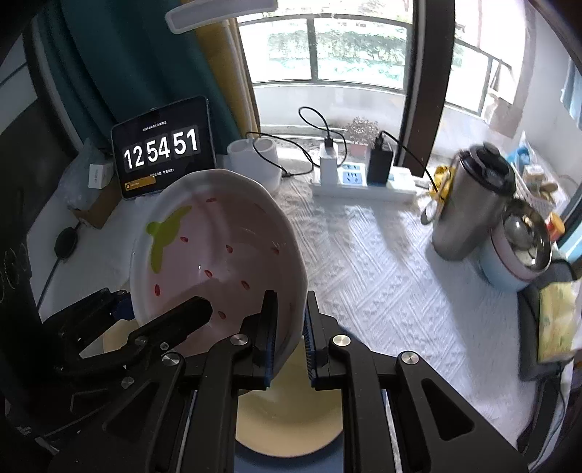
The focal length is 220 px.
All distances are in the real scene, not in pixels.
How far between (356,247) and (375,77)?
1.76 m

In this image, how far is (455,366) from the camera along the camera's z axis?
18.7cm

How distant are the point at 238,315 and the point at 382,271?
216 millimetres

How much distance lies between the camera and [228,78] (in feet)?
1.00

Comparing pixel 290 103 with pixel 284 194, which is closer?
pixel 284 194

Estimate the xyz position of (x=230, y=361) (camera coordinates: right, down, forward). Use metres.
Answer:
(-0.019, 0.042, 0.066)

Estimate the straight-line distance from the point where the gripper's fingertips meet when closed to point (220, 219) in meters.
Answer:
0.07

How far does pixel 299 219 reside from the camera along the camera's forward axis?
1.165 ft

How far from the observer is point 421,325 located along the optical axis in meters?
0.23

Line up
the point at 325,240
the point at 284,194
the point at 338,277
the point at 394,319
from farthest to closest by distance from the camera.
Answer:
the point at 284,194 → the point at 325,240 → the point at 338,277 → the point at 394,319

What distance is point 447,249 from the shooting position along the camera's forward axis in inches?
10.47

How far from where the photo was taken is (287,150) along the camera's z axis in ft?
1.51

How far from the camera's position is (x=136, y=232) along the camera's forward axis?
1.207 feet

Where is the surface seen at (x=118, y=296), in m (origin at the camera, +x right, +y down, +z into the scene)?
(-0.125, 0.043, 0.126)

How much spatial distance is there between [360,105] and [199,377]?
6.233ft

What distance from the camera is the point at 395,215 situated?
1.111ft

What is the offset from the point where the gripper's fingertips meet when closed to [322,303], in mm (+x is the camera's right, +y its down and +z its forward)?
(41, 45, 141)

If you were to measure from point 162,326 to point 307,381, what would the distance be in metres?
0.18

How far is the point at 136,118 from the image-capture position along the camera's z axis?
1.120 feet

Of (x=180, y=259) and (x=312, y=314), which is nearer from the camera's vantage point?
(x=312, y=314)

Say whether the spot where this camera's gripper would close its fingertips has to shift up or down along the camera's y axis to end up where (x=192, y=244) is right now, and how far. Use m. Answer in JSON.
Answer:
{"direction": "up", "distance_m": 0.032}

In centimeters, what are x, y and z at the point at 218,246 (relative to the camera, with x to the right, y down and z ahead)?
(-4.9, 0.6, 15.2)

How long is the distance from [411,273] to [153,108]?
0.57m

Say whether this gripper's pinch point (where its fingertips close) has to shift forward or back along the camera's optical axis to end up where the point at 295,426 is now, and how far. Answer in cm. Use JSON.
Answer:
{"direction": "forward", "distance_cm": 4.8}

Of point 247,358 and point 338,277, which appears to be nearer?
point 247,358

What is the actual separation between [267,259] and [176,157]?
36.8 centimetres

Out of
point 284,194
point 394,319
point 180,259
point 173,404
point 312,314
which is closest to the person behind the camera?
point 173,404
